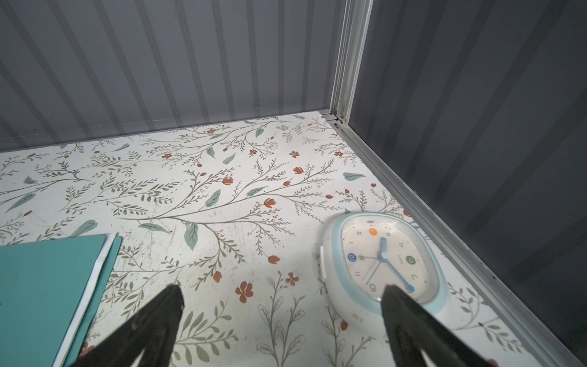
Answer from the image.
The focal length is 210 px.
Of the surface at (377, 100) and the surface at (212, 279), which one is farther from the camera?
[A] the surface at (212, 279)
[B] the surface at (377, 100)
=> B
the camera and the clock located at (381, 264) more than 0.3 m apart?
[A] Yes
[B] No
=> B
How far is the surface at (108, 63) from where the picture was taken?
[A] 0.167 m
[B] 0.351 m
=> B
